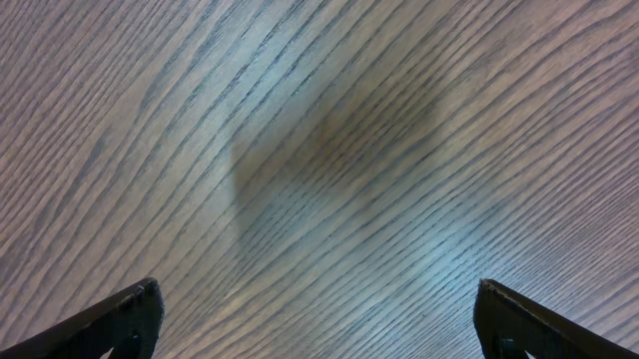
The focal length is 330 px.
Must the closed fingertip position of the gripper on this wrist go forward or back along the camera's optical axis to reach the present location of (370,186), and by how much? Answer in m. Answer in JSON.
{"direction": "forward", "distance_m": 0.097}

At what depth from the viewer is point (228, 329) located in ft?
0.715

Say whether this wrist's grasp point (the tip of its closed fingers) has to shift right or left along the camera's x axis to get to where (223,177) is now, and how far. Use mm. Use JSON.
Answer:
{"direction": "left", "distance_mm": 55}

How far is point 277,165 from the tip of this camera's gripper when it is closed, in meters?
0.106

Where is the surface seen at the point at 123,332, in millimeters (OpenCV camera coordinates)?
(-46, 37, 77)

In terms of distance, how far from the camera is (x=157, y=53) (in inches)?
6.92

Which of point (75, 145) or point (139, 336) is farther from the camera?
point (75, 145)

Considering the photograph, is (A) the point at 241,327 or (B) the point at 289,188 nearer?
(B) the point at 289,188

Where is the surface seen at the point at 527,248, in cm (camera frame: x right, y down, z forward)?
(13.1, 4.4, 20.0)

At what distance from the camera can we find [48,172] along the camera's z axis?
19.4 centimetres

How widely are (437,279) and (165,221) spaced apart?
6.90 inches

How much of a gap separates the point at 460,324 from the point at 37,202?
0.923ft

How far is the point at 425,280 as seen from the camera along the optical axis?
0.206 m

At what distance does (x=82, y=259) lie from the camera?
0.681 feet

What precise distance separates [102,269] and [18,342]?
8.8 cm

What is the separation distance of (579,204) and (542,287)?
57 mm

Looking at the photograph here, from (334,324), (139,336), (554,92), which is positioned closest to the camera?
(139,336)

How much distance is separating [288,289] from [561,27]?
8.48 inches

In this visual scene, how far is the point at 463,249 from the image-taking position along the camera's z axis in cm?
20.1

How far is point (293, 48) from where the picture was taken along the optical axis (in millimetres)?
174

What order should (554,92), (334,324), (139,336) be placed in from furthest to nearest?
(334,324) > (554,92) > (139,336)

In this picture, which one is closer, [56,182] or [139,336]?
[139,336]

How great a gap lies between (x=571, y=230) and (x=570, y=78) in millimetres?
91

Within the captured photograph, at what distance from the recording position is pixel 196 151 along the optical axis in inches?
7.42

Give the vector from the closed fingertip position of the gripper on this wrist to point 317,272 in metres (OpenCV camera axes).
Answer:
(0.000, 0.025, 0.111)

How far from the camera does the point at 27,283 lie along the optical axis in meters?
0.213

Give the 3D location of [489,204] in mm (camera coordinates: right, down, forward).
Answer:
(104, 16, 193)
